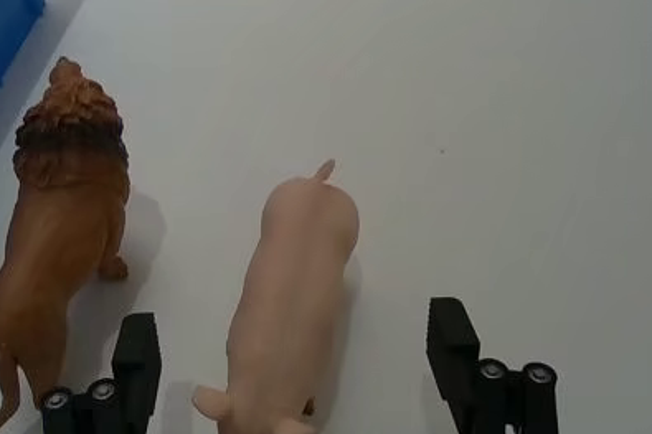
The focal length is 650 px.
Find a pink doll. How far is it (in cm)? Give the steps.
Position in the image: (297, 259)
Edges: (237, 305), (337, 329)
Size in pixels = √((337 − 237)² + (329 − 305)²) = 103 px
Actual size ≈ 2.9 cm
Distance = focal length × actual size ÷ size in pixels = 650 × 2.9 ÷ 103 = 18.3 cm
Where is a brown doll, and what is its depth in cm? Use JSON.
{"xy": [61, 241], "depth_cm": 17.9}
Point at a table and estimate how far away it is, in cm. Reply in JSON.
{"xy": [573, 12], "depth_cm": 32.5}
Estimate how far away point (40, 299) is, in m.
0.172
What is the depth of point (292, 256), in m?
0.180
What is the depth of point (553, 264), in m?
0.237
